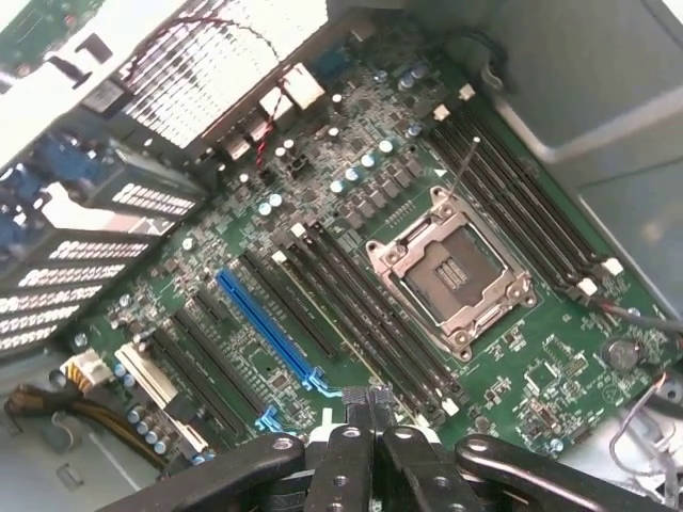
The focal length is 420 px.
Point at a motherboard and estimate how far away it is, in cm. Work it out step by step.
Pixel: (397, 250)
Edge pixels: (211, 449), (543, 171)
Apparent size = √((543 − 211)² + (449 − 171)²) = 433 px
Actual size ≈ 28.4 cm
Depth = focal length × actual size ÷ apparent size = 420 × 28.4 ÷ 433 = 27.5 cm
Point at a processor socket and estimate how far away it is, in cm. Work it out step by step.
Pixel: (446, 267)
Edge pixels: (411, 225), (493, 322)
Apparent size = √((493 − 411)² + (322 − 225)²) = 127 px
Actual size ≈ 8.4 cm
Depth = focal length × actual size ÷ apparent size = 420 × 8.4 ÷ 127 = 27.8 cm
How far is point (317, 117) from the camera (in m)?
0.279
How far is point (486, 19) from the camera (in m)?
0.226
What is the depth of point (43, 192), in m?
0.173
